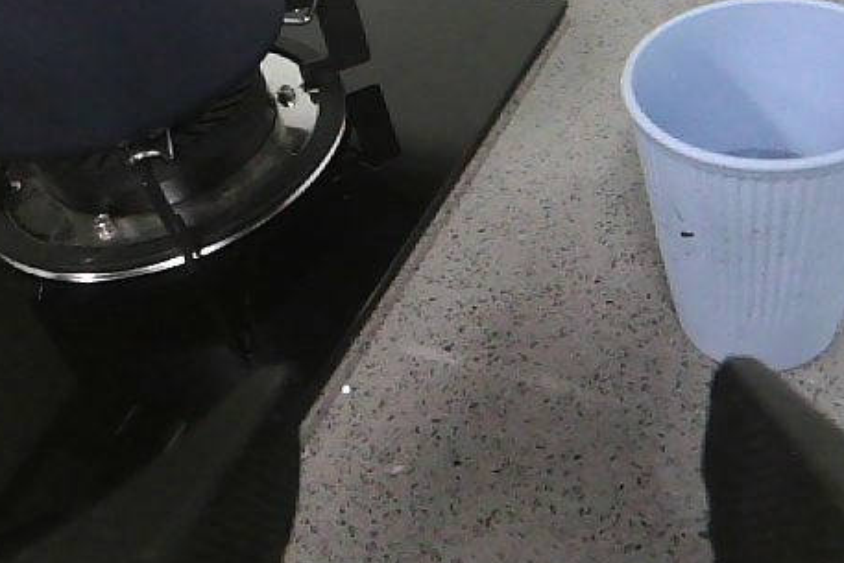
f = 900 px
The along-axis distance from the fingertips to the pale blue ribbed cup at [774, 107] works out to 0.20 m.
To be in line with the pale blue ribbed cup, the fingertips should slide 0.09 m to the right.
